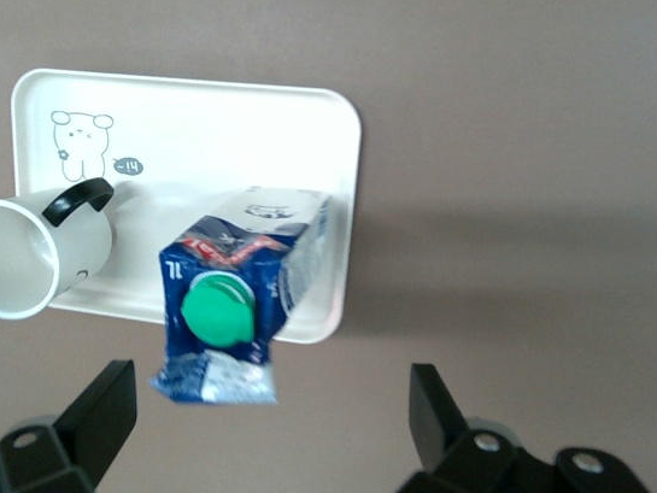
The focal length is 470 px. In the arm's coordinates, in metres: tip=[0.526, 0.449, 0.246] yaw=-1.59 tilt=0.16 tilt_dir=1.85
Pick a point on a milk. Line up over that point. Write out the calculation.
Milk: at (235, 288)
Spot straight below the gripper: (335, 230)
Error right in the picture ≈ -0.031 m
Error up in the picture ≈ 0.011 m (measured parallel to the ground, though from here the point appears below the landing spot)
Picture right, in the arm's axes = (cos(yaw), sin(yaw)) = (cos(-1.59), sin(-1.59)) = (-0.019, -1.000)
Picture up, in the arm's axes = (-sin(yaw), cos(yaw)) = (1.000, -0.019)
Move = error right × picture right + error up × picture up = -0.031 × (-0.019, -1.000) + 0.011 × (1.000, -0.019) = (0.012, 0.031) m
New position = tip + move = (0.526, 0.449) + (0.012, 0.031) = (0.538, 0.480) m
Distance to move = √(0.012² + 0.031²) = 0.033 m
Lined up before the move (within 0.02 m)? 0.033 ≥ 0.02, so no
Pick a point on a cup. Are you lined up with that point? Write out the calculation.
Cup: at (22, 252)
Spot straight below the gripper: (335, 230)
Error right in the picture ≈ -0.277 m
Error up in the picture ≈ -0.019 m
Picture right, in the arm's axes = (cos(yaw), sin(yaw)) = (cos(-1.59), sin(-1.59)) = (-0.019, -1.000)
Picture up, in the arm's axes = (-sin(yaw), cos(yaw)) = (1.000, -0.019)
Move = error right × picture right + error up × picture up = -0.277 × (-0.019, -1.000) + (-0.019) × (1.000, -0.019) = (-0.014, 0.277) m
New position = tip + move = (0.526, 0.449) + (-0.014, 0.277) = (0.512, 0.726) m
Distance to move = √((-0.014)² + 0.277²) = 0.277 m
Lined up (within 0.02 m)? 0.277 ≥ 0.02, so no
